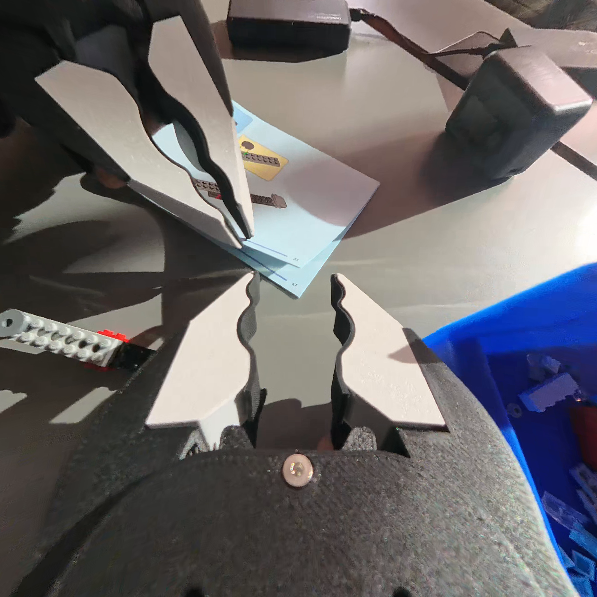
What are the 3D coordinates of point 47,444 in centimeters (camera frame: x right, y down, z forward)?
(-13.5, 7.9, 13.5)

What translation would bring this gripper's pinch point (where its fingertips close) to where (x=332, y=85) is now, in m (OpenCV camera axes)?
(0.036, -0.203, 0.103)

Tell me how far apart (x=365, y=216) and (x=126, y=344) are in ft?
0.621

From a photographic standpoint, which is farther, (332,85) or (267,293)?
(332,85)

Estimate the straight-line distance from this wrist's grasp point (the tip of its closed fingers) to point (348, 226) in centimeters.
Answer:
7.3

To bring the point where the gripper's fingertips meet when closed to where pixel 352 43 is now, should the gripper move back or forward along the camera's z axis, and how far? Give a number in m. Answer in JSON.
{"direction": "forward", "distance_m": 0.131}

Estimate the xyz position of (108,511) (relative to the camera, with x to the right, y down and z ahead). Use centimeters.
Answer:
(-3.6, 4.0, 4.7)

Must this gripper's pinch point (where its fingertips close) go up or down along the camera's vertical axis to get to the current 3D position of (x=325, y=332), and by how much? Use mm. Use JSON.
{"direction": "down", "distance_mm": 37}

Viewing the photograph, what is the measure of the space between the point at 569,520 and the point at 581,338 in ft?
0.327

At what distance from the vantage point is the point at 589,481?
0.445 ft

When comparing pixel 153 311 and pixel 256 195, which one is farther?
pixel 256 195

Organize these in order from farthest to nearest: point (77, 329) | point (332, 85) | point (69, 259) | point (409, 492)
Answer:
1. point (332, 85)
2. point (69, 259)
3. point (77, 329)
4. point (409, 492)

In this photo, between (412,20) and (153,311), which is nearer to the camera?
(153,311)

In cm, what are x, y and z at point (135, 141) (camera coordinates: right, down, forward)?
(-7.3, -7.1, 11.3)

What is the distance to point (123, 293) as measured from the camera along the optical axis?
168mm

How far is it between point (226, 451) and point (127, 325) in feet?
0.468

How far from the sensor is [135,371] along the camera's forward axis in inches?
5.94

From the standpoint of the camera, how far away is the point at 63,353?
0.138m

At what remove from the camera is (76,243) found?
178mm

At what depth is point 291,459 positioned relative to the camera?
5.3 centimetres

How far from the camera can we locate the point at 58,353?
0.138 metres

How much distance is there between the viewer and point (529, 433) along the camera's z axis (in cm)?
14.7

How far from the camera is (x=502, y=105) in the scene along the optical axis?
0.185 metres

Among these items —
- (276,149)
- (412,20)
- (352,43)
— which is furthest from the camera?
(412,20)

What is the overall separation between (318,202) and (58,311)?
0.640 ft

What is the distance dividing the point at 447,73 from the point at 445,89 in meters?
0.031
